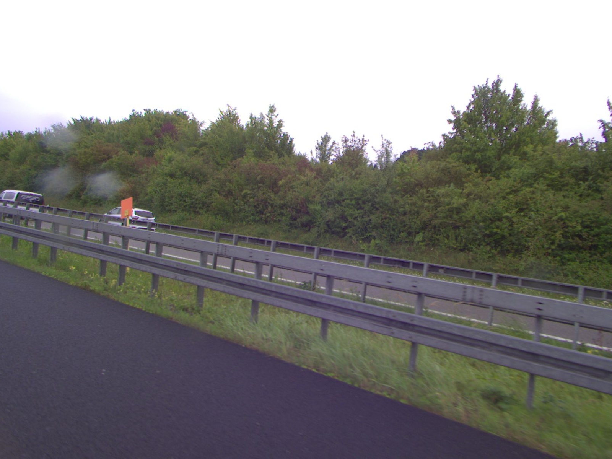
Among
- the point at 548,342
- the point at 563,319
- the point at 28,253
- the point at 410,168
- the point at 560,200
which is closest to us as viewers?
the point at 563,319

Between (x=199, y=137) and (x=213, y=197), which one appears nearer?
(x=213, y=197)

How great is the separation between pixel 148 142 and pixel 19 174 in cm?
2361

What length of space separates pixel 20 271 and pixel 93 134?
46.0 metres

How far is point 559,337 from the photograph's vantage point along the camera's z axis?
23.9 ft

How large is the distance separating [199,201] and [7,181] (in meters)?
40.7

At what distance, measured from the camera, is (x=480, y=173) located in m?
21.4

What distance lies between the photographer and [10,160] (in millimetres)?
58511

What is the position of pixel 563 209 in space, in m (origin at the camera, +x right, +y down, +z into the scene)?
(12.46, -0.97, 17.52)

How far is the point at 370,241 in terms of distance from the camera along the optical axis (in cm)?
2373

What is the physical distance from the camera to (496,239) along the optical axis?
19.7 meters

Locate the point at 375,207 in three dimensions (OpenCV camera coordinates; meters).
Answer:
(4.59, -1.42, 24.75)

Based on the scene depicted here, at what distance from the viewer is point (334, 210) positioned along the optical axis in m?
24.8

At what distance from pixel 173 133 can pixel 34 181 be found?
19.5 m

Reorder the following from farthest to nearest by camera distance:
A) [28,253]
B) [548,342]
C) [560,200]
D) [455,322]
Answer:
[560,200] > [28,253] > [455,322] > [548,342]

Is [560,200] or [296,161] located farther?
[296,161]

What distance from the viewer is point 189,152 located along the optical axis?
3865 cm

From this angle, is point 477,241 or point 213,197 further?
point 213,197

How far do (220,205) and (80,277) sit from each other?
22.3 m

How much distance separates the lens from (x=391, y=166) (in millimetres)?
23128

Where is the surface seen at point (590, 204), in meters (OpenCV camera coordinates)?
(13.44, -1.13, 17.03)

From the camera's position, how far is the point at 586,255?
17.0 m

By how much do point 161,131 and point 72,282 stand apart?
42237 mm
